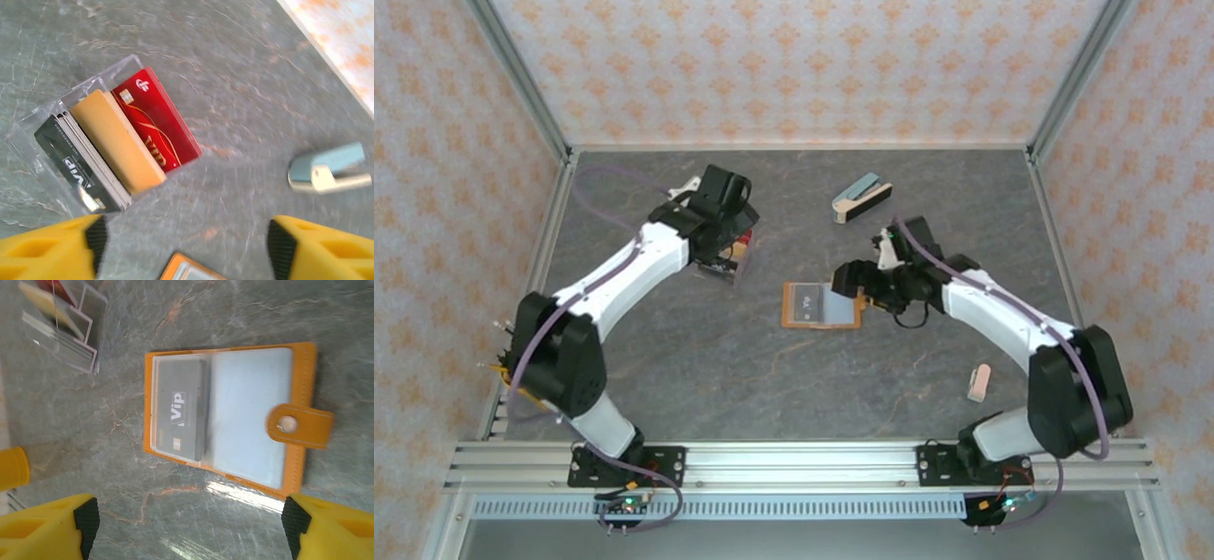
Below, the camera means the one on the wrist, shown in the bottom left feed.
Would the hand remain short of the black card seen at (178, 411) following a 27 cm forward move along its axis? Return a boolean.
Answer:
False
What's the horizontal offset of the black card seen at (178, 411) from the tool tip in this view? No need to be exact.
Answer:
Left by 0.01 m.
